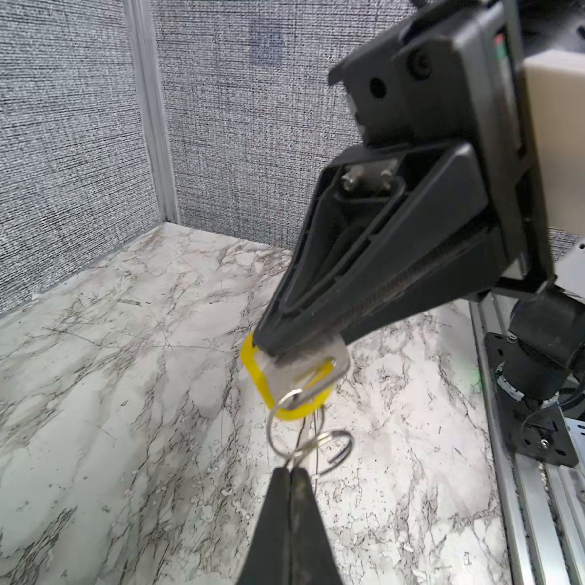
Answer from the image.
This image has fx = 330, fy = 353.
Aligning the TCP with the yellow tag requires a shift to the left.
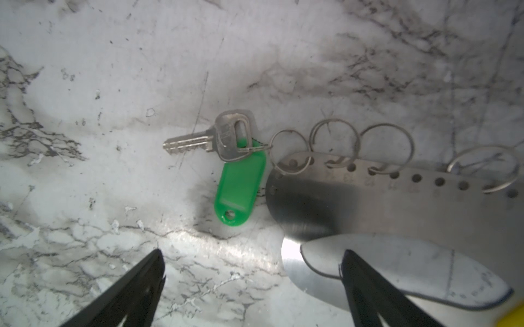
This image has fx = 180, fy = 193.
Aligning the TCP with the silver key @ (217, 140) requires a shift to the left.
